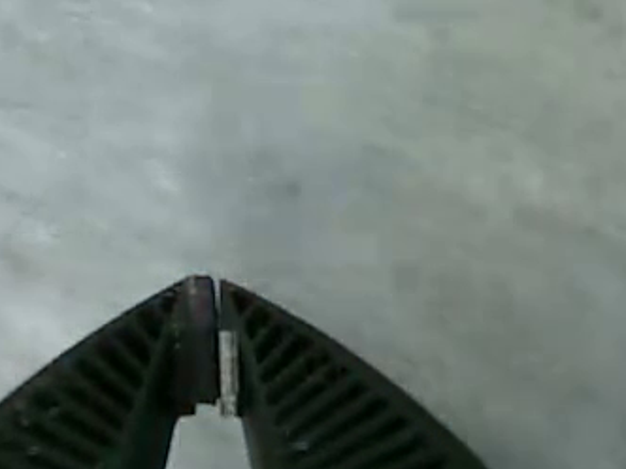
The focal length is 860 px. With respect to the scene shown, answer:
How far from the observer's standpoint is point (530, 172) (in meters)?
0.14

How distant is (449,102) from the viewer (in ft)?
0.46

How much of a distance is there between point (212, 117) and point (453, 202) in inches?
1.68

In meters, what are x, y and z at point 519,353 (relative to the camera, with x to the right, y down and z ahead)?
(0.035, 0.020, 0.154)

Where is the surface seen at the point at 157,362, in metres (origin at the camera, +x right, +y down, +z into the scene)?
(-0.020, 0.016, 0.109)

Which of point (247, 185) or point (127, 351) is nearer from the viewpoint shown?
point (127, 351)

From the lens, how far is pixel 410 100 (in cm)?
13.8

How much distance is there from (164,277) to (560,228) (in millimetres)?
67

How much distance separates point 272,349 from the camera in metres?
0.12

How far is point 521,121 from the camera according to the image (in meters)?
0.14

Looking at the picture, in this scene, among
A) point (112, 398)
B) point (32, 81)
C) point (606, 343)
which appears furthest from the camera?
point (606, 343)

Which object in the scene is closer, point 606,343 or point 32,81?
point 32,81

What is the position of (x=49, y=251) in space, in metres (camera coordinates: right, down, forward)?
(-0.042, 0.003, 0.134)

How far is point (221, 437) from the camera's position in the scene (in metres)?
0.15

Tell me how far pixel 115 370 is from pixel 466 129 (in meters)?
0.07

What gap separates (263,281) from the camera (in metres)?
0.14

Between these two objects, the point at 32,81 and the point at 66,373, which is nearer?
the point at 66,373

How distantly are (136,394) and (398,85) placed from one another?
0.214 feet

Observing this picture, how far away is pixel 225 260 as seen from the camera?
0.14m

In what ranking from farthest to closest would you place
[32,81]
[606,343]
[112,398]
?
[606,343]
[32,81]
[112,398]

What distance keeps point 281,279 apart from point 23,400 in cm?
5.3

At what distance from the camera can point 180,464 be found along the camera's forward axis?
0.15 m
